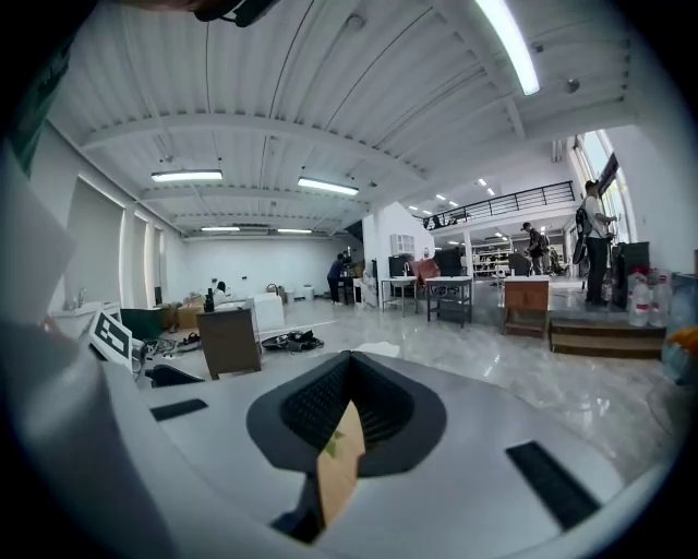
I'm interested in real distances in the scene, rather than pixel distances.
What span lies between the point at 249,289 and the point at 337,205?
433.7 centimetres

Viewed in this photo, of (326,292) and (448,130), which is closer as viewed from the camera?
(448,130)

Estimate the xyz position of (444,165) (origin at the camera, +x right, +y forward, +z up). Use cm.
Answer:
(184.2, 267.3, 208.0)

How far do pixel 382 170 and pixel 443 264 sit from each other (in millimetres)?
2417

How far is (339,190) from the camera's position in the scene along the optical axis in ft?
10.292

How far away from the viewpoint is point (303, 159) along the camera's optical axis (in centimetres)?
254.0

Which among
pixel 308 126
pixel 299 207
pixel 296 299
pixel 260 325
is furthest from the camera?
pixel 296 299

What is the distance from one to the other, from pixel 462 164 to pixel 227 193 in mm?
4809

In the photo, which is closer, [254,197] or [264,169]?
[264,169]

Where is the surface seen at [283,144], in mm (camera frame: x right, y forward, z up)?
(-1054, 2076, 1951)

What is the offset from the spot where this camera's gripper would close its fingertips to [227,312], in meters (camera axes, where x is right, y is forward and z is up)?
(-1.076, 1.115, -0.315)

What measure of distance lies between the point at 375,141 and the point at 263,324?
12.857ft

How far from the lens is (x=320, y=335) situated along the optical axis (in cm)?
270.7

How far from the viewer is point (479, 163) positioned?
6.940 feet

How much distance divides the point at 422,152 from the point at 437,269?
8.174 ft

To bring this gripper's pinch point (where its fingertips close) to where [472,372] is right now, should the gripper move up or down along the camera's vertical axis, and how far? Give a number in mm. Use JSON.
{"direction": "down", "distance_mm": 956}

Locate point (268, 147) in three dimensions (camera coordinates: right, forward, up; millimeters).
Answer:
(-1294, 2077, 1931)

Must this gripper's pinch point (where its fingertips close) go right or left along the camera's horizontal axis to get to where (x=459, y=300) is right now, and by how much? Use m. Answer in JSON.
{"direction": "right", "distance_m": 2.070}

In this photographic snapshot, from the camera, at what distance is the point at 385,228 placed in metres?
4.832

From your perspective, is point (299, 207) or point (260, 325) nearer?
point (260, 325)

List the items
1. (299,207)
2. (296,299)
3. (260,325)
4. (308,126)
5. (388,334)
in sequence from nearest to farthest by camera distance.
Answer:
(308,126)
(388,334)
(260,325)
(299,207)
(296,299)

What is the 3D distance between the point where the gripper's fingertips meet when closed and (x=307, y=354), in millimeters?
2282

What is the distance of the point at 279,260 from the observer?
591.5 cm

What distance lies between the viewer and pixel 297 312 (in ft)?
14.526

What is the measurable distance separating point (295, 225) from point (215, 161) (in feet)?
11.143

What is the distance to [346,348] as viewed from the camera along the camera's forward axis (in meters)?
2.185

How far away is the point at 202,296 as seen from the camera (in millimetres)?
3483
